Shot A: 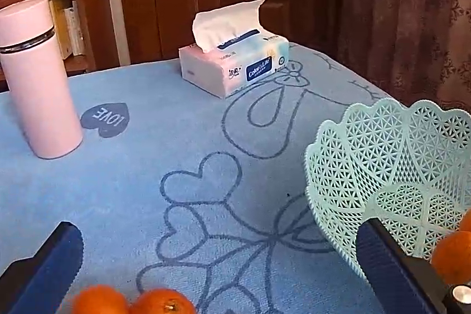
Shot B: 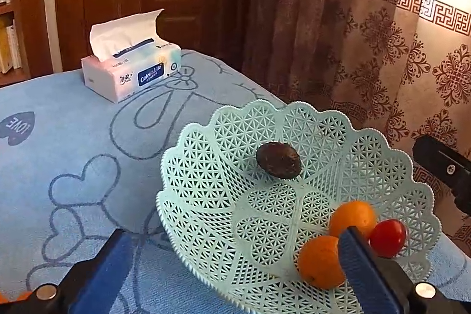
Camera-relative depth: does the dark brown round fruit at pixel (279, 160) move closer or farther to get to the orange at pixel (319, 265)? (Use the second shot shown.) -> closer
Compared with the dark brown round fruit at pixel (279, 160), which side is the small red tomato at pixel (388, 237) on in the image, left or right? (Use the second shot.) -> right
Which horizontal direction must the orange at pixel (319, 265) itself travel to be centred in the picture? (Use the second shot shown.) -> left
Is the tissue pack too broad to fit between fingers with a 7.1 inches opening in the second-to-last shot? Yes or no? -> no
